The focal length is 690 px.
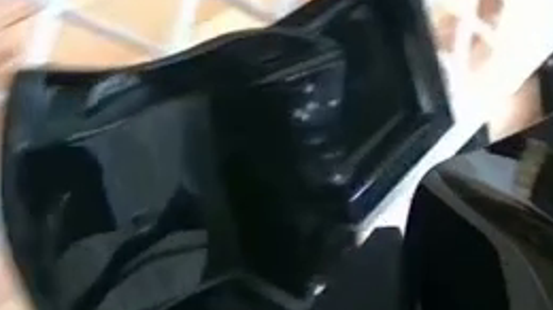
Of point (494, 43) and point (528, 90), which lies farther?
point (528, 90)

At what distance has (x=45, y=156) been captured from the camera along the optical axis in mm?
135

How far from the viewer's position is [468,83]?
306mm

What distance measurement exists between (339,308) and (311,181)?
0.117m

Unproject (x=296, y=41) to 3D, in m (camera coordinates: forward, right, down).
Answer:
(0.169, 0.005, -0.028)

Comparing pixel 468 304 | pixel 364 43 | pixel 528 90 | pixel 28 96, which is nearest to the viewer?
pixel 468 304

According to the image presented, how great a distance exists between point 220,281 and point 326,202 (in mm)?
37

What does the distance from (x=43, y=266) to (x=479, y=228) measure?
8.4cm

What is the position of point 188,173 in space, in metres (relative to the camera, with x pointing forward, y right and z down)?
(0.188, -0.023, 0.005)

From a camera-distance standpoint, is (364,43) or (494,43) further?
(494,43)

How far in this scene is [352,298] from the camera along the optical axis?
78mm

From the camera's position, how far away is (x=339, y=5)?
20.1 centimetres

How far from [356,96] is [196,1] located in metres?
0.062

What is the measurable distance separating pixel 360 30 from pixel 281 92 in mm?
51

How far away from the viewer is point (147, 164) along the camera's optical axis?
0.177m

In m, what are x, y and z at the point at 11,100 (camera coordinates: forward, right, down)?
(0.125, -0.045, -0.009)

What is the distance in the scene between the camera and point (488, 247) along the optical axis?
0.276 feet

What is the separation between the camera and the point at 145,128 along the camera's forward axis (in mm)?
175

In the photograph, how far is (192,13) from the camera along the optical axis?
19.7 centimetres

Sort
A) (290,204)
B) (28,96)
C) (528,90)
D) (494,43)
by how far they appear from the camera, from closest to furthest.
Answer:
(28,96), (290,204), (494,43), (528,90)

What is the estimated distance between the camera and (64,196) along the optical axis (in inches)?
5.70

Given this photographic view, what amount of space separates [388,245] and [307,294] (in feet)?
0.342

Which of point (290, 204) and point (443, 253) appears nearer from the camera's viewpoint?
point (443, 253)
